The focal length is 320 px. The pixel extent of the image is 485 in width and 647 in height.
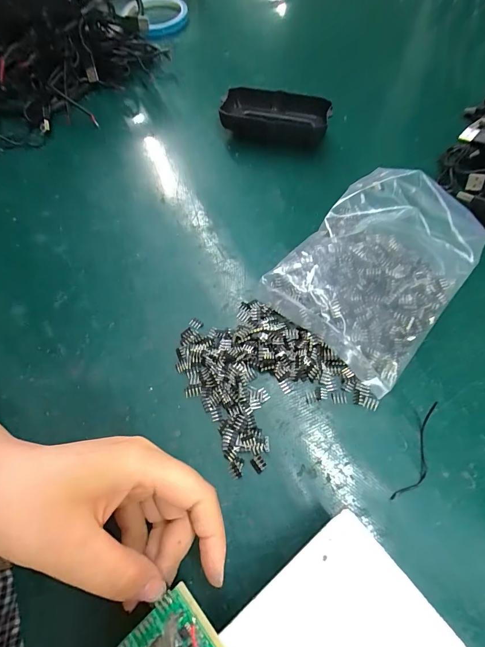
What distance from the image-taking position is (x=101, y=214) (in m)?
0.313

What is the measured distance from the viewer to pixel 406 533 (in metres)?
0.195

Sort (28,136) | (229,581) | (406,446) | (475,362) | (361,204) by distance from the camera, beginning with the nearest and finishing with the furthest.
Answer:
(229,581)
(406,446)
(475,362)
(361,204)
(28,136)

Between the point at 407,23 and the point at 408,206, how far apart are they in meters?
0.927

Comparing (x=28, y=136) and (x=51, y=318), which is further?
(x=28, y=136)

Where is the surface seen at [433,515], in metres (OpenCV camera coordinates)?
(0.117, 0.118, 0.200)

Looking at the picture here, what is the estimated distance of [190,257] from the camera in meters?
0.288

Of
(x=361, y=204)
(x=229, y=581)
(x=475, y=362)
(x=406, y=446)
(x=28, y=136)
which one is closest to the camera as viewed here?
(x=229, y=581)

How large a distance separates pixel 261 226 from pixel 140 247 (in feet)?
0.372

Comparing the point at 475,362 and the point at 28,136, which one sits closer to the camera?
the point at 475,362

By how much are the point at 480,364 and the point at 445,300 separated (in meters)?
0.053

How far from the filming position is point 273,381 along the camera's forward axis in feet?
0.777

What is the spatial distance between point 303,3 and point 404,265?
69.9 cm

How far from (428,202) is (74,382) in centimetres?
31.4

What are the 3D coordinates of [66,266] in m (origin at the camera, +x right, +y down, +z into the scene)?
(-0.157, -0.050, 0.284)

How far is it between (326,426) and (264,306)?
0.100m

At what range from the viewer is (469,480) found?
8.20 inches

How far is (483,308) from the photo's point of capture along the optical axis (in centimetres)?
26.0

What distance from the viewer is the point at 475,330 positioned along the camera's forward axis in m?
0.253

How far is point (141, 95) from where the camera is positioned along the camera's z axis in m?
0.392

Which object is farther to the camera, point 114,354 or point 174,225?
point 174,225

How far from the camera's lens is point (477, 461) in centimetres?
21.3

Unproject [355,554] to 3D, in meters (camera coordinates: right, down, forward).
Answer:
(0.057, 0.118, 0.164)
